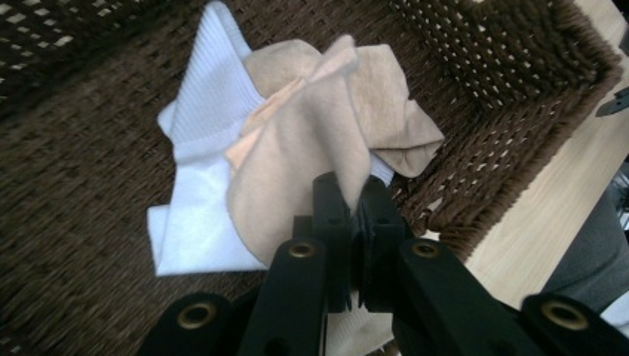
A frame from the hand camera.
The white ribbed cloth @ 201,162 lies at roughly 229 mm from the camera.
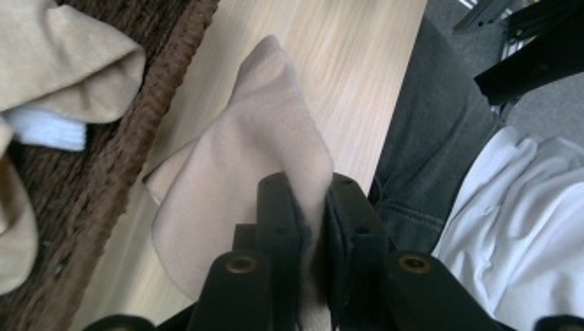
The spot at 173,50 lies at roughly 139 mm from the camera.
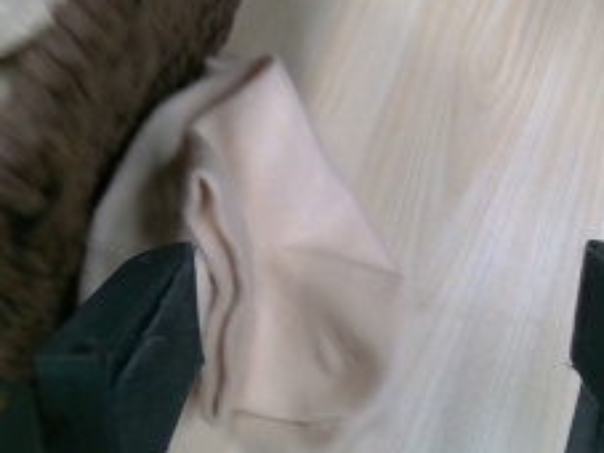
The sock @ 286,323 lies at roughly 185 mm from the camera.
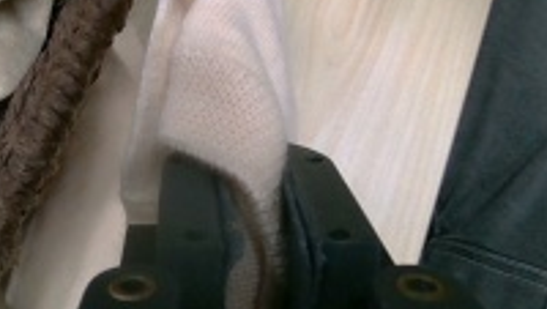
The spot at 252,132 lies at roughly 94 mm from the camera.
